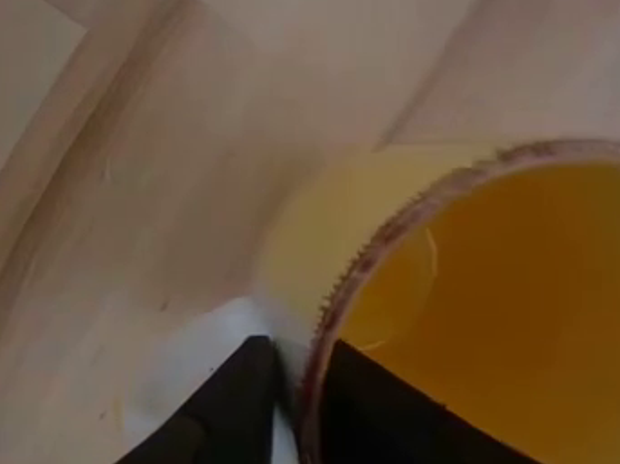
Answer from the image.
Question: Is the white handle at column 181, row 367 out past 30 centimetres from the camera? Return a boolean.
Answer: False

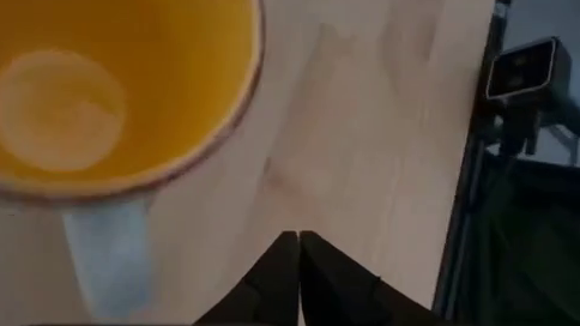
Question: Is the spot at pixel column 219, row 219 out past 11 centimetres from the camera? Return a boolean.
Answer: True

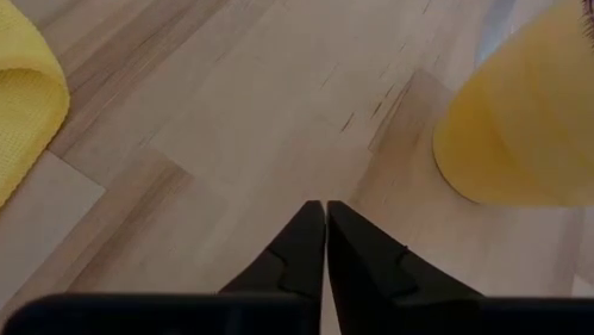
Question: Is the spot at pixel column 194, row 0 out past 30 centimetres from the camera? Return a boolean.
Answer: False

